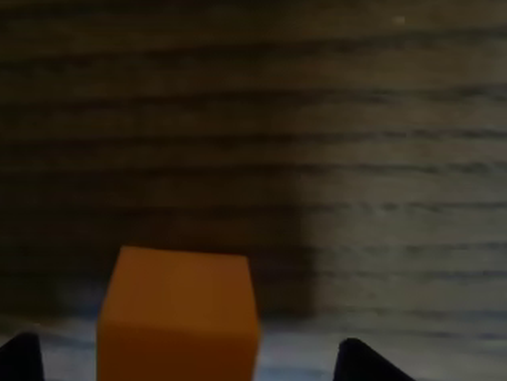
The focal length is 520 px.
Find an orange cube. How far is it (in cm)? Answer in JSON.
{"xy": [178, 322], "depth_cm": 8.2}
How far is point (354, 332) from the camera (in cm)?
10.9
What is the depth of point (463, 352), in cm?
11.3
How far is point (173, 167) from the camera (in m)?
0.10
